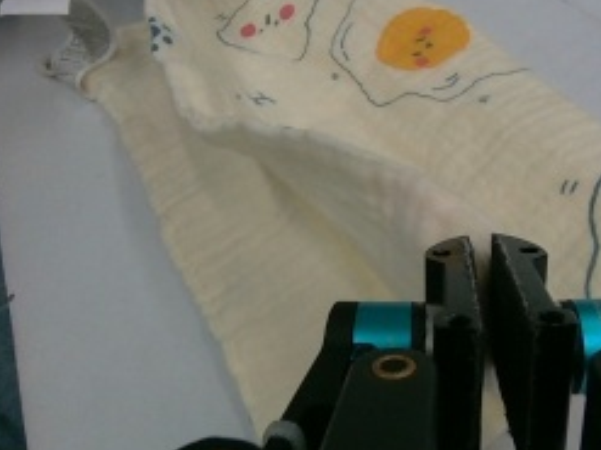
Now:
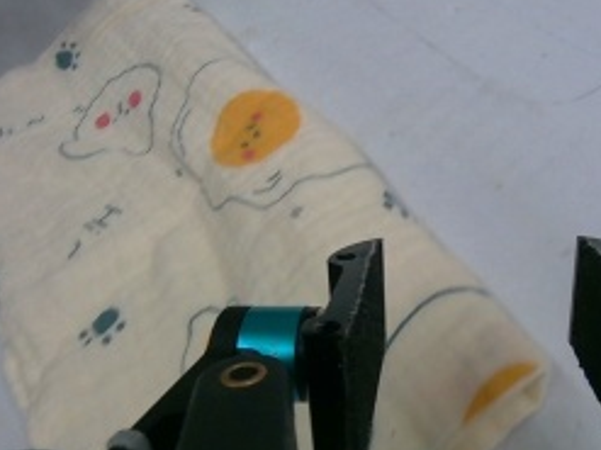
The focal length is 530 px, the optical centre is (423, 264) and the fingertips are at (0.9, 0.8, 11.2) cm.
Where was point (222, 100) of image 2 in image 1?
[388, 15]
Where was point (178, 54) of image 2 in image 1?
out of view
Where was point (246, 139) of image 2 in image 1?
[418, 49]
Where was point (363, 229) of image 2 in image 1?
[549, 109]
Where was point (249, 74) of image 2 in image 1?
out of view
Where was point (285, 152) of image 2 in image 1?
[461, 58]
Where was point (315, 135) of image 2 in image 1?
[487, 45]
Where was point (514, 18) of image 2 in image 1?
out of view
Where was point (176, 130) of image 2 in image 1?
[338, 39]
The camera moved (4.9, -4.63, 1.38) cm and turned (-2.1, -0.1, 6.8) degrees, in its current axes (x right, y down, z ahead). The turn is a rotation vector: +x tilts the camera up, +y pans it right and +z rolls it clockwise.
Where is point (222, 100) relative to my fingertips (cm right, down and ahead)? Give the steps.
Match in image 1: (388, 15)
Lens distortion: small
Without the rotation = (388, 15) rotated by (2.1, 0.1, -6.8) degrees = (357, -3)
Parallax in x = 357 - 222 = 135 px
Pixels from centre = 357 - 423 = -66 px
Depth = (focal length * move right - pixels from centre * move ahead) / parallax = (530 * 4.9 - (-66) * 1.38) / 135 = (2597 - (-91.08)) / 135 = 2688.08 / 135 = 19.9 cm
Right of the camera = (x - centre x) * depth / focal length = (222 - 423) * 19.9 / 530 = -7.5 cm
Down from the camera = (y - centre y) * depth / focal length = (100 - 264) * 19.9 / 530 = -6.2 cm
From the fingertips = (right, down, depth) - fingertips = (-7.5, -6.2, 19.9) - (0.9, 0.8, 11.2) = (-8.4, -7.0, 8.7) cm
If I closed now, would that point be between the fingertips? no
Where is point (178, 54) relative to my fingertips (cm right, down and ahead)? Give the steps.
Match in image 1: out of view, so can't triangulate
Depth ≈ 22.2 cm
Right of the camera ≈ -10.4 cm
Down from the camera ≈ -8.9 cm
From the fingertips = (right, down, depth) - fingertips = (-10.4, -8.9, 22.2) - (0.9, 0.8, 11.2) = (-11.3, -9.7, 11.0) cm
If I closed now, would that point be between the fingertips? no
